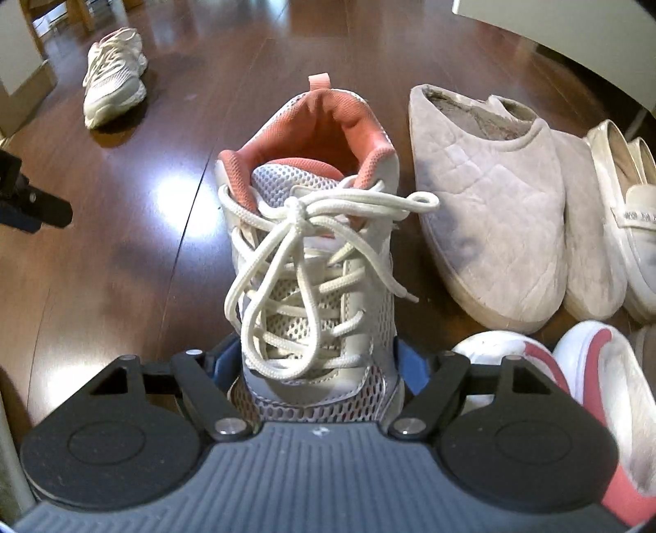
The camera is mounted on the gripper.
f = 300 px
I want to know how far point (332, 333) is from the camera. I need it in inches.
around 4.2 inches
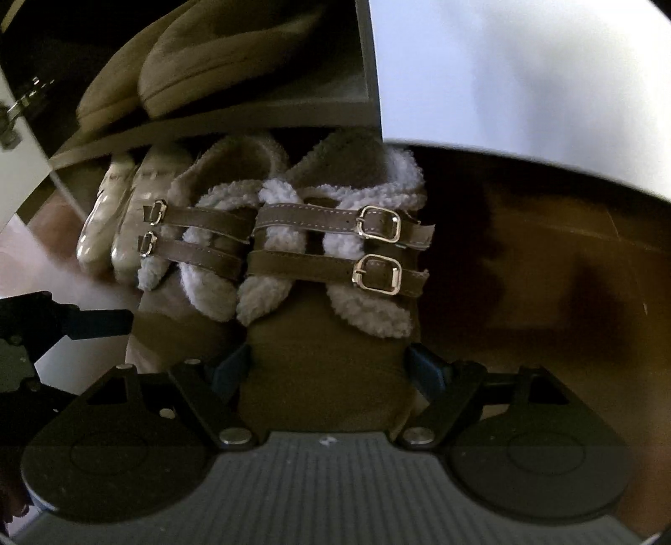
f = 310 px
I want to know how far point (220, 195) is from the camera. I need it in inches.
around 7.4 inches
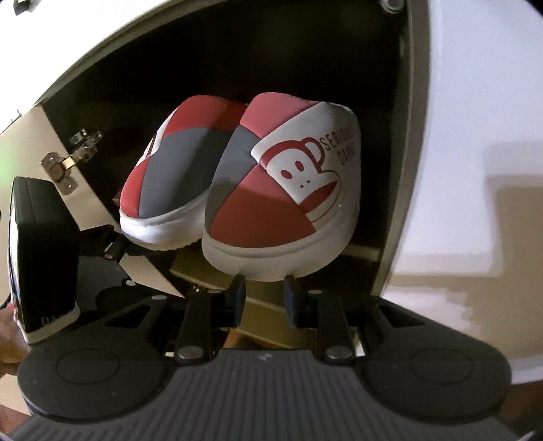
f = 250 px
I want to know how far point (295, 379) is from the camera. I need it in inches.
around 1.9 inches
